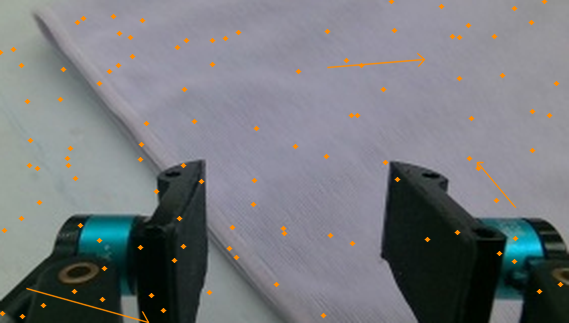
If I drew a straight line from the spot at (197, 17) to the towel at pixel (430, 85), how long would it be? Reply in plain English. As the crow flies, the spot at (197, 17) to the towel at pixel (430, 85) is 12.8 cm.
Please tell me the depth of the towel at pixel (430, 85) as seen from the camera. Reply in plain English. The range from the camera to the towel at pixel (430, 85) is 21.8 cm.
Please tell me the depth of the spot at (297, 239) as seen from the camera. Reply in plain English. The spot at (297, 239) is at a depth of 16.6 cm.
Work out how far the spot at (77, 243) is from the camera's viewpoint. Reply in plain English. The spot at (77, 243) has a depth from the camera of 7.6 cm.
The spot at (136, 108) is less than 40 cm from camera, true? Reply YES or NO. YES
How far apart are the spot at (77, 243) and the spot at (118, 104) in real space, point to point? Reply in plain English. The real-world distance between the spot at (77, 243) and the spot at (118, 104) is approximately 13.6 cm.
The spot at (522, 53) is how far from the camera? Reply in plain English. From the viewpoint of this photo, the spot at (522, 53) is 23.8 cm away.
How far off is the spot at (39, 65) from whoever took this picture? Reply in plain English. The spot at (39, 65) appears at a camera distance of 21.1 cm.
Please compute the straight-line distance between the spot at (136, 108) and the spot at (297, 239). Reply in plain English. From the spot at (136, 108) to the spot at (297, 239) it is 9.7 cm.
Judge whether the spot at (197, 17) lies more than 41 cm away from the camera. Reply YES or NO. NO
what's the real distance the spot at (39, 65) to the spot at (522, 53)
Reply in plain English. The real-world distance between the spot at (39, 65) and the spot at (522, 53) is approximately 24.7 cm.
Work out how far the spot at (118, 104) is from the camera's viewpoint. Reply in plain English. The depth of the spot at (118, 104) is 19.9 cm.
